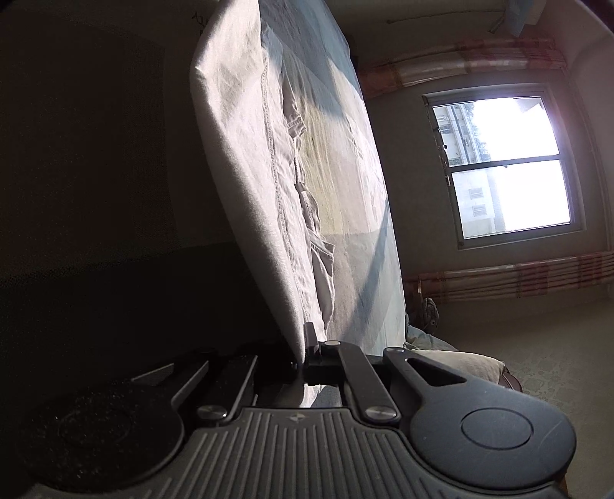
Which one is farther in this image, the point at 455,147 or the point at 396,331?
the point at 455,147

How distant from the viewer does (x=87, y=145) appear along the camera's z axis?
10.0 centimetres

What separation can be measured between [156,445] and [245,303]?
0.147 m

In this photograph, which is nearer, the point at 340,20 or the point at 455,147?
the point at 340,20

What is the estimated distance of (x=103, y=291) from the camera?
0.106 meters

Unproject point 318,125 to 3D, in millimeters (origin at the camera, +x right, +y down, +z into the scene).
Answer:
(34, -221, 421)

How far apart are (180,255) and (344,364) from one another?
0.111m

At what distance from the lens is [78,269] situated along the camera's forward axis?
96mm

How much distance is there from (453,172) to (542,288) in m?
1.420

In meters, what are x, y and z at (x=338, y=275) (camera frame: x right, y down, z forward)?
(0.056, 0.017, 0.385)

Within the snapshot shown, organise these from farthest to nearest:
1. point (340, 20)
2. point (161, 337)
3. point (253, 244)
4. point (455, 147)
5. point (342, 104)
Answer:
point (455, 147), point (340, 20), point (342, 104), point (161, 337), point (253, 244)

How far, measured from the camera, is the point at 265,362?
0.095m

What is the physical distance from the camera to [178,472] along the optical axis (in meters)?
0.038

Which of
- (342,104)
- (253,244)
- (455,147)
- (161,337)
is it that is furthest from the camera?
(455,147)

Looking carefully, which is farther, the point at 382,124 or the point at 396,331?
the point at 382,124

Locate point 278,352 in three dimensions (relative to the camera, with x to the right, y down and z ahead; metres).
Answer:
(-0.007, 0.033, 0.101)

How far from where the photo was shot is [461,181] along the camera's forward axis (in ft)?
7.601

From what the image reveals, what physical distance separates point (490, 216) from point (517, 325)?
3.441ft

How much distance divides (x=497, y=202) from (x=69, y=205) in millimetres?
2955

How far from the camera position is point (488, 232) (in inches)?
89.83

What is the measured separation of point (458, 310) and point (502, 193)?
3.957ft

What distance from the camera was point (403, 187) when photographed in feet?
7.870

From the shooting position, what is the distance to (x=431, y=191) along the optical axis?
2.324 metres
